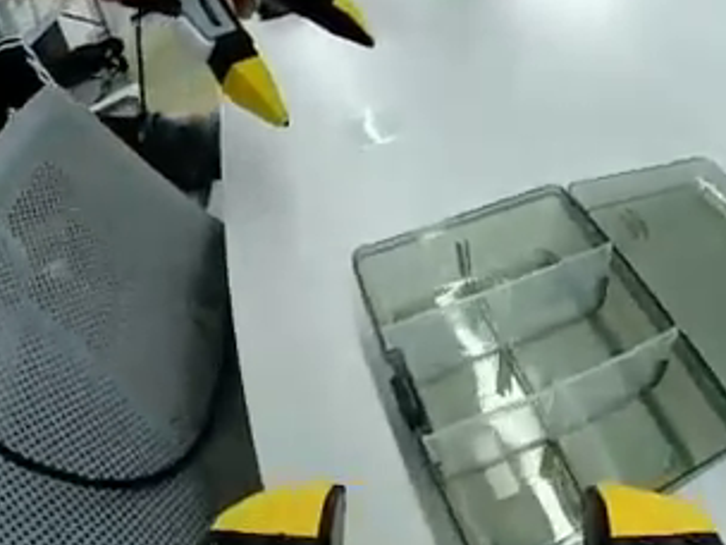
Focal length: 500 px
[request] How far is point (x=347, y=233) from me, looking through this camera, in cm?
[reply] 32.8 cm
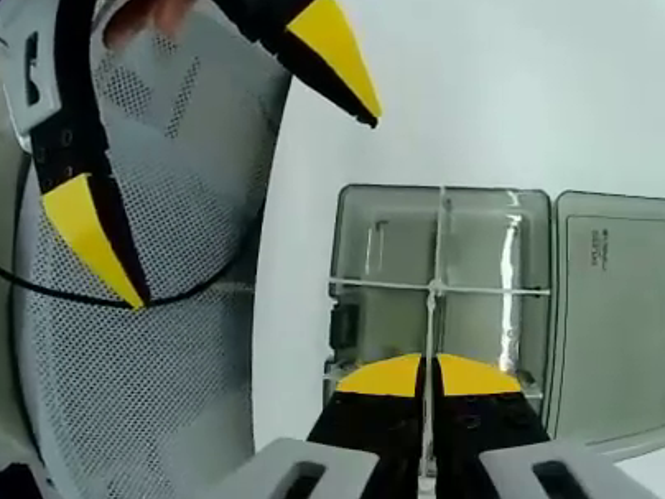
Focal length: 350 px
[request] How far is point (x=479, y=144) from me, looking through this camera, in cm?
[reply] 21.5 cm
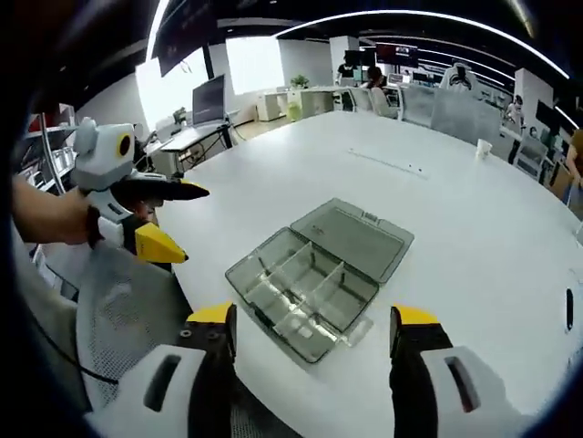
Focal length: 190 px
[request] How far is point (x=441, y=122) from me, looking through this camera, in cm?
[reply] 80.9 cm
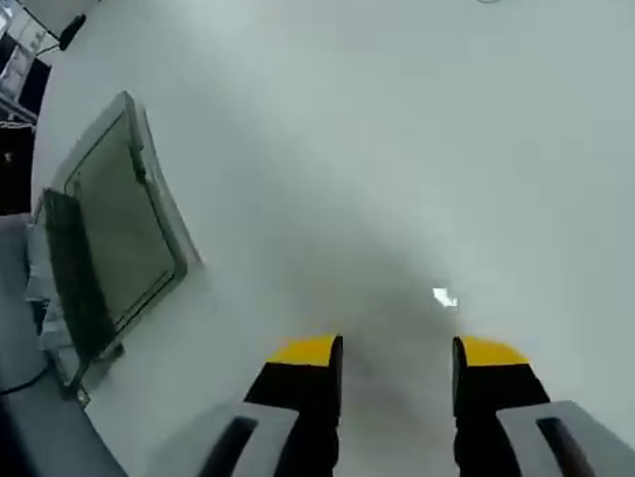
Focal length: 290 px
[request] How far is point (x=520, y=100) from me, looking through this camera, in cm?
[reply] 12.1 cm
